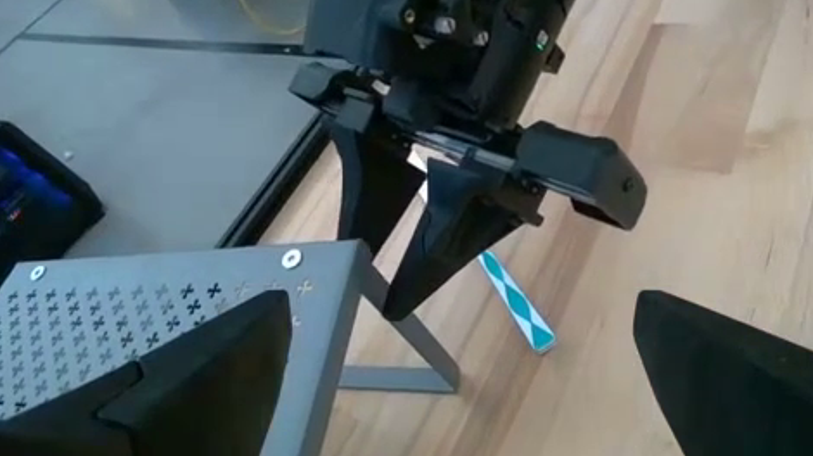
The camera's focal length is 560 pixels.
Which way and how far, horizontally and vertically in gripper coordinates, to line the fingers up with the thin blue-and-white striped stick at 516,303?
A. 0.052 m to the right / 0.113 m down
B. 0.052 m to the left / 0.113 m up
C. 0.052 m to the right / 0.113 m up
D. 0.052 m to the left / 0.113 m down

A.

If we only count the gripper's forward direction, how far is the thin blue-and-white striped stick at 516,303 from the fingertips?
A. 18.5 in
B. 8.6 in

B.

